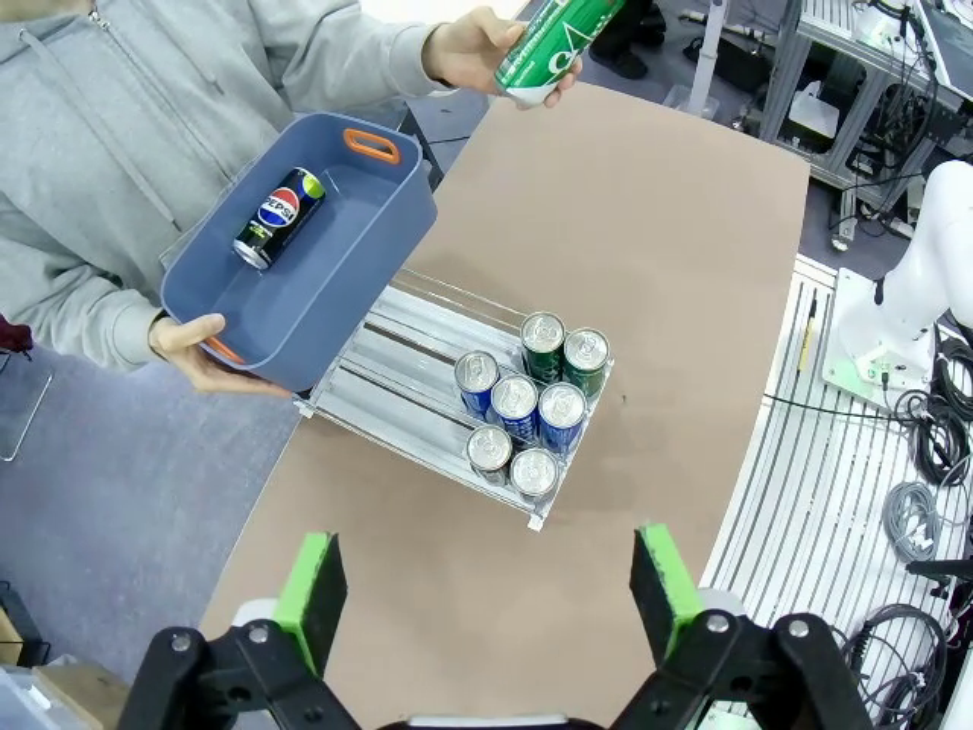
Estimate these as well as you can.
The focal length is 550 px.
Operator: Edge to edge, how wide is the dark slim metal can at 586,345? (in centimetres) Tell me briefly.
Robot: That'd be about 4.8cm.
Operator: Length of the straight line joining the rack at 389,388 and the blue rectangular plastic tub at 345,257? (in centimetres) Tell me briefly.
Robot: ~30.4cm
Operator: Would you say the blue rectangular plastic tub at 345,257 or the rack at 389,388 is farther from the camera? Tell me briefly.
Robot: the rack
